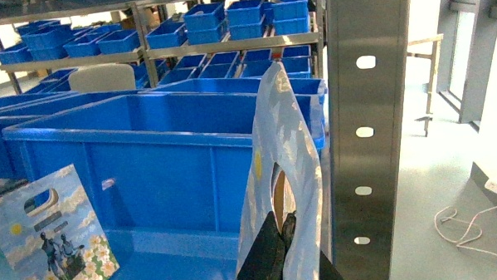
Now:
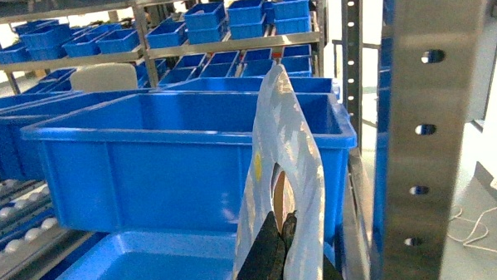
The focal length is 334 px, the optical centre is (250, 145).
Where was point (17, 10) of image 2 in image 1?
[12, 12]
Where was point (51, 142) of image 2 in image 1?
[33, 142]
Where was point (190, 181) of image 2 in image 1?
[165, 180]
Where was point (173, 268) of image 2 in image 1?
[148, 265]
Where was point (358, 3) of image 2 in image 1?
hidden
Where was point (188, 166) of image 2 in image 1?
[163, 166]
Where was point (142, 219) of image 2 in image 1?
[120, 217]
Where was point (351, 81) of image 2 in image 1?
hidden
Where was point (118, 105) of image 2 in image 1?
[105, 106]
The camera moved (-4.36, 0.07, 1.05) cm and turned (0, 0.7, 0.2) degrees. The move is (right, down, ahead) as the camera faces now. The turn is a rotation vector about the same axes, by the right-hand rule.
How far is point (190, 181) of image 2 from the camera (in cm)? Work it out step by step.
In image 1: (165, 180)
Lens distortion: small
Without the rotation = (165, 180) rotated by (0, -0.7, -0.2) degrees = (161, 180)
Disparity in x = 161 - 190 = -29 px
Pixels from centre = 161 - 250 = -89 px
Depth = (focal length · move right - pixels from centre · move ahead) / disparity = (334 · (-4.36) - (-89) · 1.05) / (-29) = (-1456.24 - (-93.45)) / (-29) = -1362.79 / (-29) = 47.0 cm
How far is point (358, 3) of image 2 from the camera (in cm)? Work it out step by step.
In image 1: hidden, so can't triangulate
Estimated depth ≈ 79.1 cm
